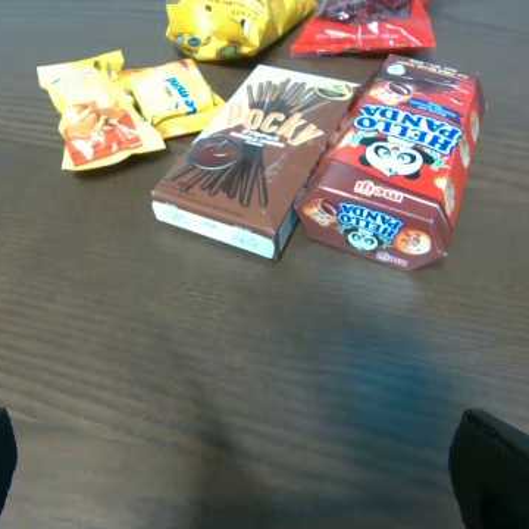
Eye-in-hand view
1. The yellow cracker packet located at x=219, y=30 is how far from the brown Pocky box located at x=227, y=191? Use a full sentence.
The 3D distance between the brown Pocky box located at x=227, y=191 and the yellow cracker packet located at x=219, y=30 comes to 0.164 meters.
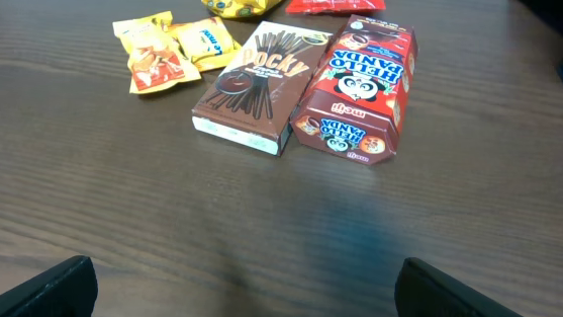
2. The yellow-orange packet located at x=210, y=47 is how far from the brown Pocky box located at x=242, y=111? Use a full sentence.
The 3D distance between the brown Pocky box located at x=242, y=111 and the yellow-orange packet located at x=210, y=47 comes to 0.099 meters.
